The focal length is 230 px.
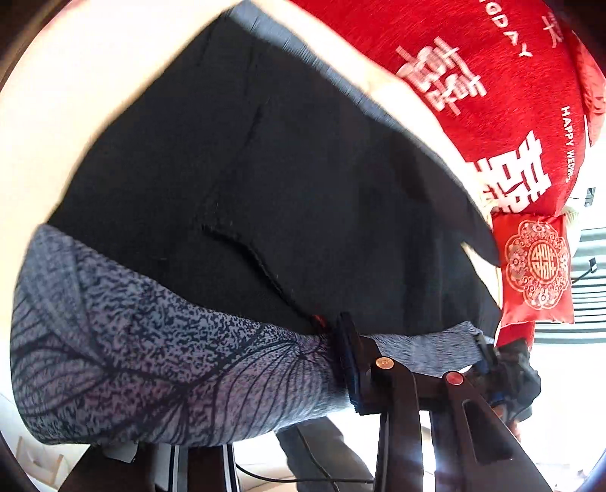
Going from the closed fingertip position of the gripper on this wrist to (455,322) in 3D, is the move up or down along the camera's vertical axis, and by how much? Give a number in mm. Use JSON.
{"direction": "down", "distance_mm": 63}

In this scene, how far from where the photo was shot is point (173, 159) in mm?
102

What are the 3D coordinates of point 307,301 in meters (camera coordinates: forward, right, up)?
(0.156, 0.003, -0.029)

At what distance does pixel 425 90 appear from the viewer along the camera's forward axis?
300mm

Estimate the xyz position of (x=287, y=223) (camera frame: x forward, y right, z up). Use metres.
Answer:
(0.148, -0.010, 0.022)

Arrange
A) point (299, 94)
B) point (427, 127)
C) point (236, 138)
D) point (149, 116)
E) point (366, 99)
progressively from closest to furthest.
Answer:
point (149, 116)
point (236, 138)
point (299, 94)
point (366, 99)
point (427, 127)

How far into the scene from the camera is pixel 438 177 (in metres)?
0.318

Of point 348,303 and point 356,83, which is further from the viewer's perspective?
point 356,83

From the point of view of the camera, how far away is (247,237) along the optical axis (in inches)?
5.08

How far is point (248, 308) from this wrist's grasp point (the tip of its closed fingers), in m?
0.032

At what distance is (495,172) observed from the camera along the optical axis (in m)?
0.457

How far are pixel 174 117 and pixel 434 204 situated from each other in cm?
30.0

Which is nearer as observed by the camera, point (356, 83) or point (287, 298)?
point (287, 298)

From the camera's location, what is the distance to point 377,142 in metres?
0.253

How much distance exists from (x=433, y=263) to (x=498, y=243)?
2.013ft

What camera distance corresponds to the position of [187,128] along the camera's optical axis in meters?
0.107

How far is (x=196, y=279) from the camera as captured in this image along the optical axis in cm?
11.0

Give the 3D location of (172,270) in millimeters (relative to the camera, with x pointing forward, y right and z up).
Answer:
(102, -65, -6)

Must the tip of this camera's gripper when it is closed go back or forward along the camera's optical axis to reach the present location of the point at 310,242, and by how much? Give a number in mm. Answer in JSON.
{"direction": "forward", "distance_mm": 30}

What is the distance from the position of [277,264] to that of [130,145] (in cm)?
11.4

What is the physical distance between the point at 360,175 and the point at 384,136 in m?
0.110

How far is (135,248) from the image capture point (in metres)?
0.090

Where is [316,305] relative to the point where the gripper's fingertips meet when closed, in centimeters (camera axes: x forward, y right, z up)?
(3.0, 0.9, 0.2)

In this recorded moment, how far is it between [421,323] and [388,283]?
0.270 ft

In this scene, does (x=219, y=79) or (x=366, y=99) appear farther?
(x=366, y=99)

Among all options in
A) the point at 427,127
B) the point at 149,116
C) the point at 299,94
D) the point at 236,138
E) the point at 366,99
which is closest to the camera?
the point at 149,116
